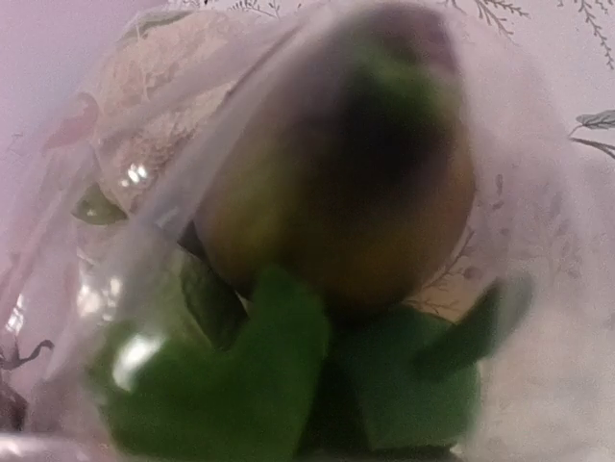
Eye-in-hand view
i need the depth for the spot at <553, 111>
9.0 cm
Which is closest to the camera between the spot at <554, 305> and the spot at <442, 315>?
the spot at <554, 305>
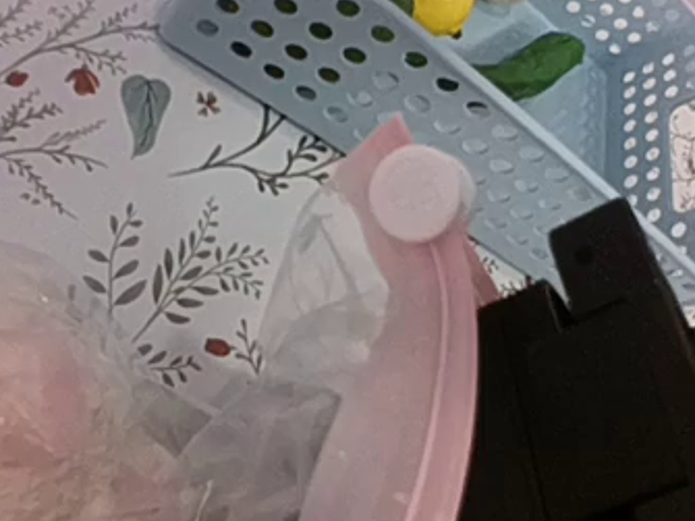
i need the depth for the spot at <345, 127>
27.2 cm
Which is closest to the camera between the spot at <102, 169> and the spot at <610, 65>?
the spot at <102, 169>
